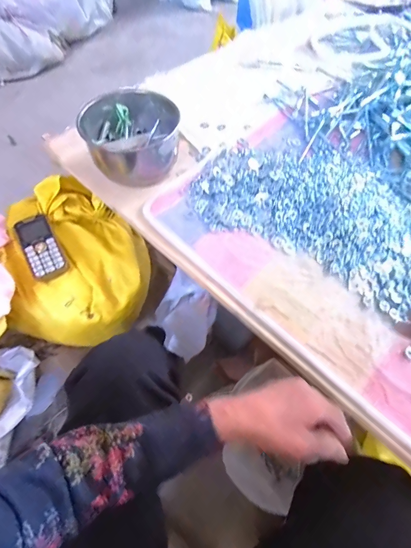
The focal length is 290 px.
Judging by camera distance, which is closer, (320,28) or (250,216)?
(250,216)

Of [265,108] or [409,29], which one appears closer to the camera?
[265,108]

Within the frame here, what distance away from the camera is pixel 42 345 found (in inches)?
21.52

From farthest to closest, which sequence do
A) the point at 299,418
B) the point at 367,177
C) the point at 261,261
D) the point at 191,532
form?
the point at 191,532 → the point at 367,177 → the point at 261,261 → the point at 299,418

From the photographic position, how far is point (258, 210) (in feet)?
1.579

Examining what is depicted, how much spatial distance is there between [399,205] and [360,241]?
0.379ft

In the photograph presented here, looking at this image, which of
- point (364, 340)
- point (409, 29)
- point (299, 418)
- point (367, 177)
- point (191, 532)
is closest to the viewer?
point (299, 418)

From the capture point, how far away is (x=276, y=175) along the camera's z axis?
0.509 m

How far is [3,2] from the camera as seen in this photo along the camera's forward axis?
165.3 cm

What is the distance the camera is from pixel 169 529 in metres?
0.601

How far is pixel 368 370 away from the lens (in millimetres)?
372

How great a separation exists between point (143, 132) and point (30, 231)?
27.6 cm

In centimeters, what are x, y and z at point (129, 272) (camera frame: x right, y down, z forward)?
(-13.7, -0.3, 52.7)

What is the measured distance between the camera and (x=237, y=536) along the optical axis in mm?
569

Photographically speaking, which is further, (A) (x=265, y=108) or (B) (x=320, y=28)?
(B) (x=320, y=28)

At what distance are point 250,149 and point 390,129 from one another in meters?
0.260

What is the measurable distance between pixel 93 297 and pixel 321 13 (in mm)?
1131

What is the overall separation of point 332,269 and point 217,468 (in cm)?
50.3

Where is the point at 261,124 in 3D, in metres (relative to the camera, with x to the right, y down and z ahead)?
(0.122, -0.323, 0.630)

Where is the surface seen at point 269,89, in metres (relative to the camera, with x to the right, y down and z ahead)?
(0.152, -0.439, 0.693)

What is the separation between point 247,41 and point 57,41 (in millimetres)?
1524

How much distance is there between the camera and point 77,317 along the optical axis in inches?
19.27

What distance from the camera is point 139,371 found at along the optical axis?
0.401 metres
